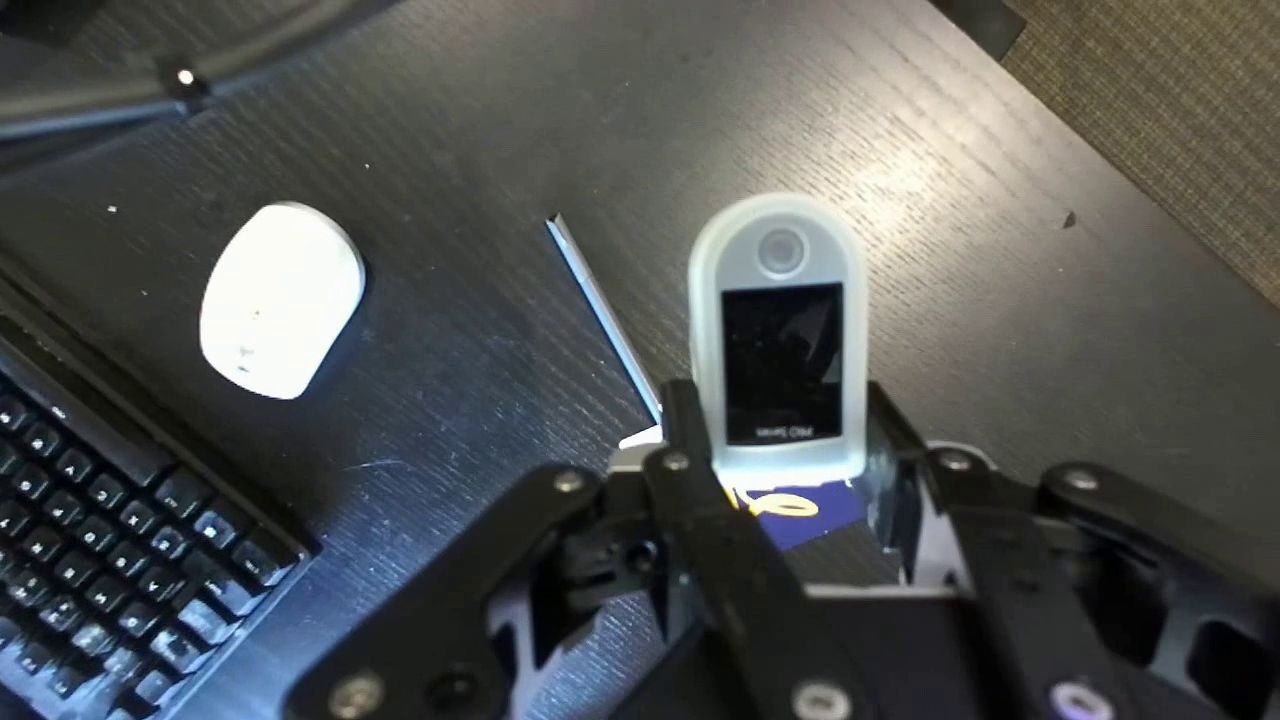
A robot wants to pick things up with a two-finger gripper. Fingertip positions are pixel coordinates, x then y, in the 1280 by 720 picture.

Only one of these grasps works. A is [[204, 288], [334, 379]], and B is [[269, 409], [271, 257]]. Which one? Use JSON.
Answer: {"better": "A", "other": "finger_hits_object"}

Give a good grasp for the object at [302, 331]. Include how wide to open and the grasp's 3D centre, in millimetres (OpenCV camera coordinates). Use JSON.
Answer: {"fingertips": [[212, 254], [372, 333]], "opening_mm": 87, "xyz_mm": [-178, -34, 372]}

